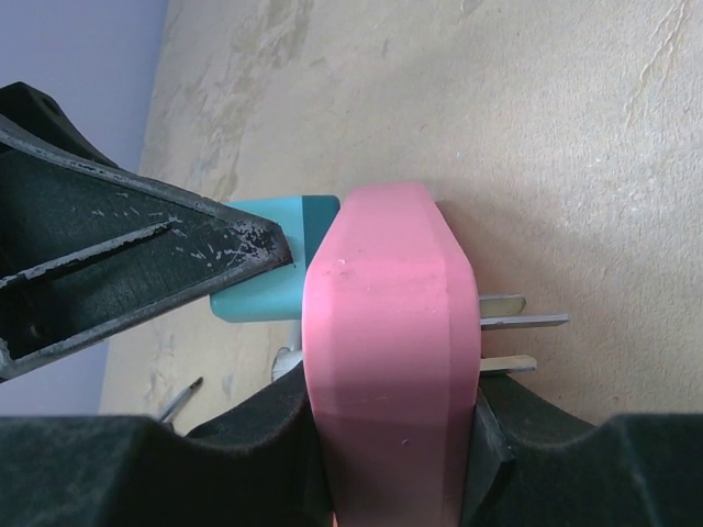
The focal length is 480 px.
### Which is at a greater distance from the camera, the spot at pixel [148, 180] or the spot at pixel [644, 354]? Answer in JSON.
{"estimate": "spot at pixel [148, 180]"}

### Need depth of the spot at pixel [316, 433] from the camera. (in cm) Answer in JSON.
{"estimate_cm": 9}

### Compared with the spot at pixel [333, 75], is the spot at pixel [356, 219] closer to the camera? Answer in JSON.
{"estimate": true}

